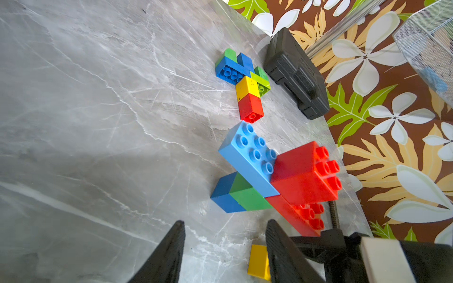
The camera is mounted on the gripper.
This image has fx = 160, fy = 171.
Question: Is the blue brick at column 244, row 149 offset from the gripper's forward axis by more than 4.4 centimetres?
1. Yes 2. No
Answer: 2

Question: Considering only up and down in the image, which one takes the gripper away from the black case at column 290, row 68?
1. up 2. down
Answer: 2

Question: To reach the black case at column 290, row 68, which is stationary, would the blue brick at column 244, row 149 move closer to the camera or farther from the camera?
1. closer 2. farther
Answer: 2

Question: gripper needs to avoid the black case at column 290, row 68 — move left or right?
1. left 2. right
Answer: 1

